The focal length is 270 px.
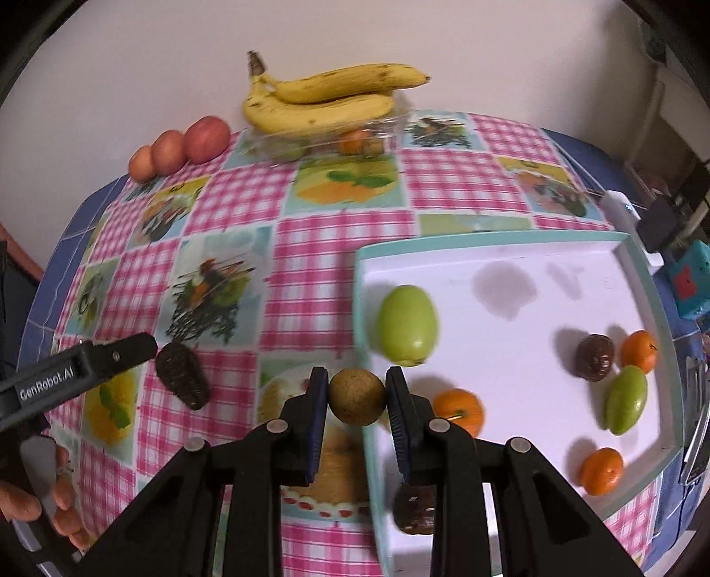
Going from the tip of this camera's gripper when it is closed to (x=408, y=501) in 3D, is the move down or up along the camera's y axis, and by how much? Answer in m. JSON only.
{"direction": "down", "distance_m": 0.069}

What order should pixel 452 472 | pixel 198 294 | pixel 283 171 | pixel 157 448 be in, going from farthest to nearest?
1. pixel 283 171
2. pixel 198 294
3. pixel 157 448
4. pixel 452 472

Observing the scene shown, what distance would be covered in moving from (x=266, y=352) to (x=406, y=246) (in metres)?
0.128

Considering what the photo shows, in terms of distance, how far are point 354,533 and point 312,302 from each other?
6.72 inches

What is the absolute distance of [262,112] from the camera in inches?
8.91

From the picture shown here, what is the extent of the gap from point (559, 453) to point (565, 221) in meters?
0.218

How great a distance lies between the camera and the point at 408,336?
0.484 ft

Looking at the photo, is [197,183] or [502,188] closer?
[502,188]

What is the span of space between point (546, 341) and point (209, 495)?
0.217 m

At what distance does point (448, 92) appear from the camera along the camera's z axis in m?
0.303

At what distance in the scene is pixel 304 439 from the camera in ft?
0.242

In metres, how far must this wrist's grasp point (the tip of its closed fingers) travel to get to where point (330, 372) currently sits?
0.056

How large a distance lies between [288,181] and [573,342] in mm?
314

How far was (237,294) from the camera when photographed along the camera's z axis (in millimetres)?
217

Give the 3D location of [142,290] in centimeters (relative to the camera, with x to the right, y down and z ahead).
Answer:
(-23.4, -1.6, 23.6)

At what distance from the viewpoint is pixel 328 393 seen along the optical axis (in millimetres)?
111

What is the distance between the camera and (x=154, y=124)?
0.327 meters

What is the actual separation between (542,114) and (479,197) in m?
0.306

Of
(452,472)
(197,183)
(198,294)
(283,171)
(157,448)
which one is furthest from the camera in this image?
(197,183)

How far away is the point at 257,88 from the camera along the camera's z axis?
22.6 cm

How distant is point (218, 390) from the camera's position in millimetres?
183

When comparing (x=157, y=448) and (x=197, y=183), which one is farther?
(x=197, y=183)

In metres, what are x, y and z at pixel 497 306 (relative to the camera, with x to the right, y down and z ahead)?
(0.107, 0.001, 0.183)

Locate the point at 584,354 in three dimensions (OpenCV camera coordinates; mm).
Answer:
(164, 35, 139)

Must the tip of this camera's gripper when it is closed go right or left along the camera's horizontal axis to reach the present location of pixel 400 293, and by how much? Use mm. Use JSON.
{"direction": "right", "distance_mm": 27}

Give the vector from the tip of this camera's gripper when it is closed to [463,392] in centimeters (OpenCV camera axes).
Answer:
(6.2, 1.3, 1.1)
